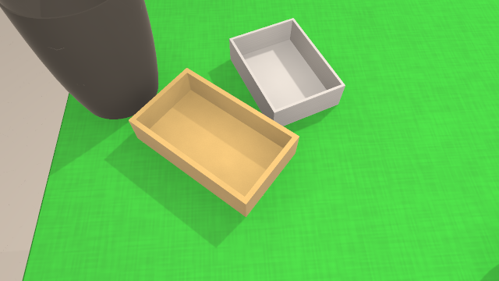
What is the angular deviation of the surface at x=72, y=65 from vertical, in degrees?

2°.

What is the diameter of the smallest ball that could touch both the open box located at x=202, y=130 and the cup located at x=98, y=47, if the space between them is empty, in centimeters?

1.2 cm.

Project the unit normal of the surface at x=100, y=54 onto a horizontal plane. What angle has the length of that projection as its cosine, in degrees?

1°.

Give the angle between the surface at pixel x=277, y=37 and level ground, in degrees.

90°.

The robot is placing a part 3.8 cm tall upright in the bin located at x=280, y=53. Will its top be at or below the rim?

No.

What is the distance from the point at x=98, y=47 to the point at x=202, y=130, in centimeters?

10.9 cm.

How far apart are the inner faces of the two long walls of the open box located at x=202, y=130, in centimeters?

6.2 cm.

